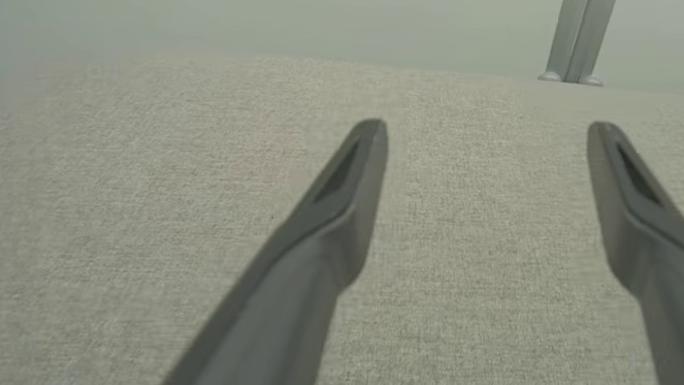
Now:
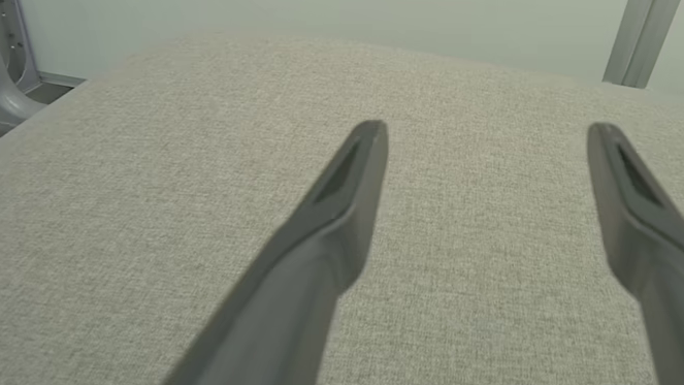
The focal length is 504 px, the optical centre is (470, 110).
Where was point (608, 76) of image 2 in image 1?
[551, 65]
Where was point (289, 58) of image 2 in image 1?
[163, 83]
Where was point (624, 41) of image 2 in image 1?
[565, 28]
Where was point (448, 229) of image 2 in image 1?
[349, 313]
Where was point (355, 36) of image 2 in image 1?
[270, 39]
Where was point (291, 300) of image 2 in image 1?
on the gripper
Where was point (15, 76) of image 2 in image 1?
out of view
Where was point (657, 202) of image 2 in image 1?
on the gripper
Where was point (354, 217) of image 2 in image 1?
on the gripper
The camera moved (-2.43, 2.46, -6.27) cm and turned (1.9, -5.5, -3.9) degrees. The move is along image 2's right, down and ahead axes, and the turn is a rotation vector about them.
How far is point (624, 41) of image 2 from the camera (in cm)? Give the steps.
Match in image 1: (565, 28)
Lens distortion: small
With the camera's turn undone = (565, 28) rotated by (-1.9, 5.5, 3.9) degrees = (621, 52)
Parallax in y = 52 − 41 = 11 px
Pixels from centre = 52 − 110 = -58 px
Depth = (focal length × move down − pixels from centre × move ahead) ÷ parallax = (504 × 2.46 − (-58) × (-6.27)) ÷ 11 = (1239.84 − 363.66) ÷ 11 = 876.18 ÷ 11 = 79.7 cm
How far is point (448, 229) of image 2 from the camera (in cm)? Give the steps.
Match in image 1: (349, 313)
Lens distortion: small
With the camera's turn undone = (349, 313) rotated by (-1.9, 5.5, 3.9) degrees = (384, 321)
Parallax in y = 321 − 229 = 92 px
Pixels from centre = 321 − 110 = 211 px
Depth = (focal length × move down − pixels from centre × move ahead) ÷ parallax = (504 × 2.46 − 211 × (-6.27)) ÷ 92 = (1239.84 − (-1322.97)) ÷ 92 = 2562.81 ÷ 92 = 27.9 cm
